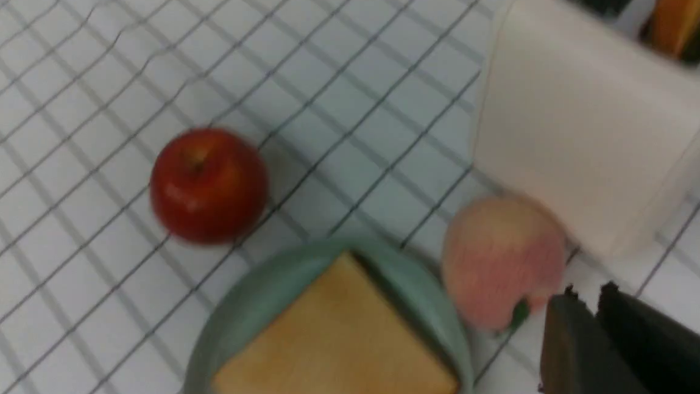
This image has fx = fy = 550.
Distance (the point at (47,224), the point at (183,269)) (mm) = 131
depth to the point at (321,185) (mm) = 441
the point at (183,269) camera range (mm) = 430
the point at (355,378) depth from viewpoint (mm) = 341
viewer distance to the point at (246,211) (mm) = 396
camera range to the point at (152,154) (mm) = 480
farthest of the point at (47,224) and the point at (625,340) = point at (47,224)
